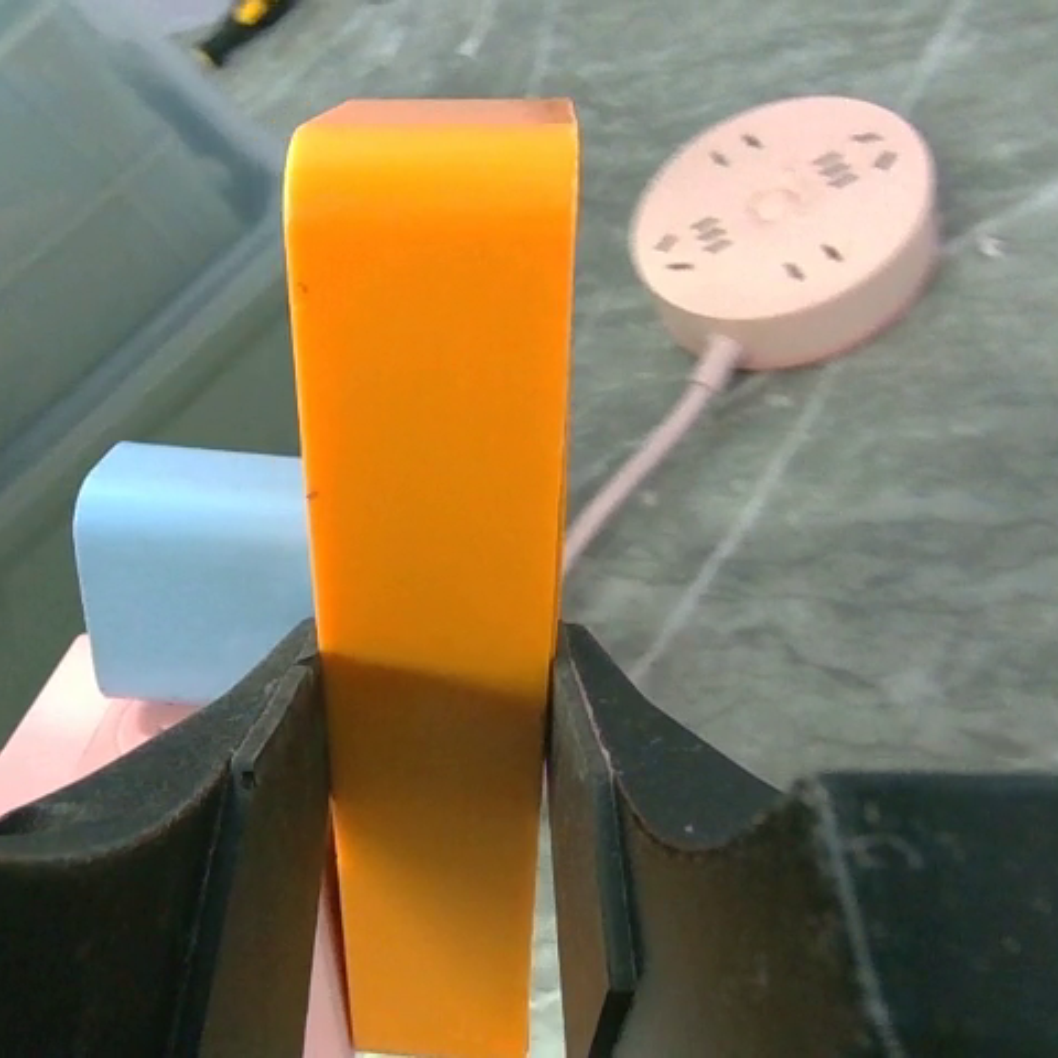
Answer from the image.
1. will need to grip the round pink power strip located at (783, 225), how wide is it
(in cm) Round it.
My estimate is 10 cm.
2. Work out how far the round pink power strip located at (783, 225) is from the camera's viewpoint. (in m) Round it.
Looks like 0.32 m.
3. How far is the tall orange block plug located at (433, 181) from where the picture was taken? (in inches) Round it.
Close to 4 in.
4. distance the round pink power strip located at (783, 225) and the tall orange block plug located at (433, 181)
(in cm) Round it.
Best guess: 26 cm.
